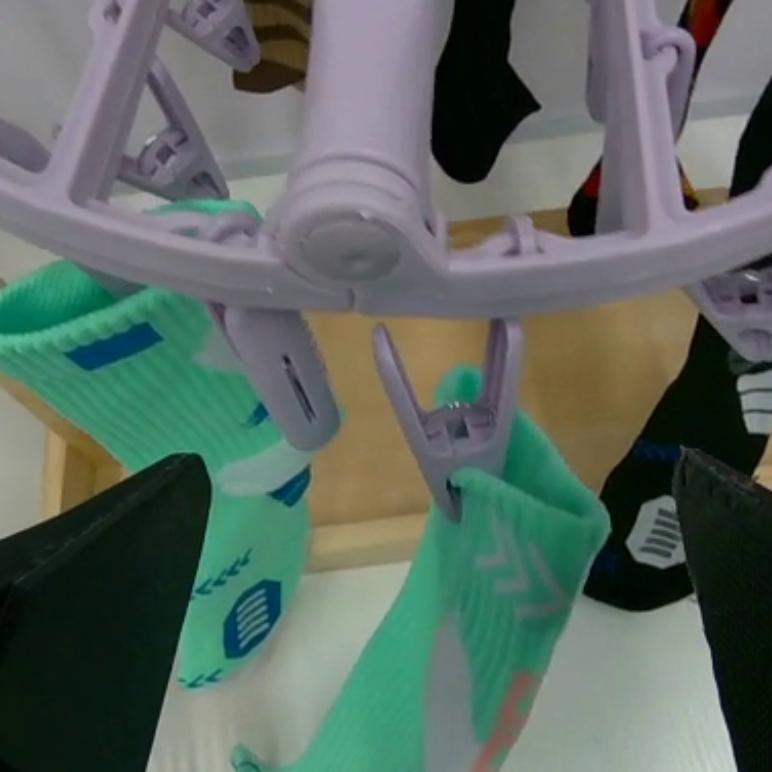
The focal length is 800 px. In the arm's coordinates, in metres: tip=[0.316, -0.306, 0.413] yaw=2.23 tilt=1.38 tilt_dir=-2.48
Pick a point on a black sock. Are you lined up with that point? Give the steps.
Black sock: pixel (719, 404)
Spot straight below the gripper: (446, 710)
Error right in the picture ≈ 0.152 m
Error up in the picture ≈ 0.141 m
Picture right, in the arm's axes = (cos(yaw), sin(yaw)) = (cos(2.23), sin(2.23)) = (-0.612, 0.790)
Picture up, in the arm's axes = (-sin(yaw), cos(yaw)) = (-0.790, -0.612)
Move = error right * picture right + error up * picture up = 0.152 * (-0.612, 0.790) + 0.141 * (-0.790, -0.612) = (-0.204, 0.034) m
Goal = tip + move = (0.316, -0.306) + (-0.204, 0.034) = (0.112, -0.272) m
Distance to move = sqrt((-0.204)^2 + 0.034^2) = 0.207 m
Lined up (within 0.02 m)? 0.207 >= 0.02, so no
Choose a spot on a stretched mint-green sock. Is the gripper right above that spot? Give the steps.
Stretched mint-green sock: pixel (138, 367)
Spot straight below the gripper: (446, 710)
Error right in the picture ≈ -0.085 m
Error up in the picture ≈ 0.055 m
Picture right, in the arm's axes = (cos(yaw), sin(yaw)) = (cos(2.23), sin(2.23)) = (-0.612, 0.790)
Picture up, in the arm's axes = (-sin(yaw), cos(yaw)) = (-0.790, -0.612)
Move = error right * picture right + error up * picture up = -0.085 * (-0.612, 0.790) + 0.055 * (-0.790, -0.612) = (0.009, -0.101) m
Goal = tip + move = (0.316, -0.306) + (0.009, -0.101) = (0.325, -0.407) m
Distance to move = sqrt(0.009^2 + (-0.101)^2) = 0.101 m
Lined up (within 0.02 m)? 0.101 >= 0.02, so no
